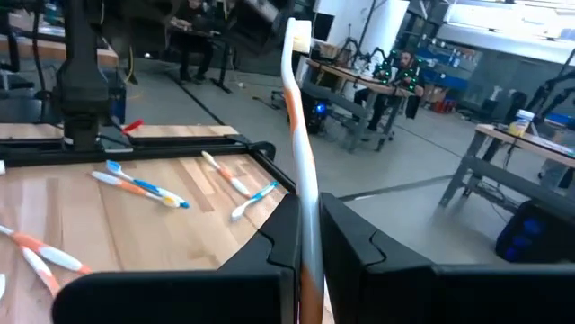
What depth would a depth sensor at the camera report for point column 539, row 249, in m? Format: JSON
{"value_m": 2.05}
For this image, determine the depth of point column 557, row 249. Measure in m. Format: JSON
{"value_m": 1.98}
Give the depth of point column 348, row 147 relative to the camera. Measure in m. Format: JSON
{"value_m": 3.64}
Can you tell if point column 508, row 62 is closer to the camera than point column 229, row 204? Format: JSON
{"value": false}
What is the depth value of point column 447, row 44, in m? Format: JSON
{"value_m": 4.95}
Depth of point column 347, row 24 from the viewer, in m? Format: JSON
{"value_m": 4.28}
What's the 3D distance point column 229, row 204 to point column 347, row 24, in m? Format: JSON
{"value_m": 4.38}
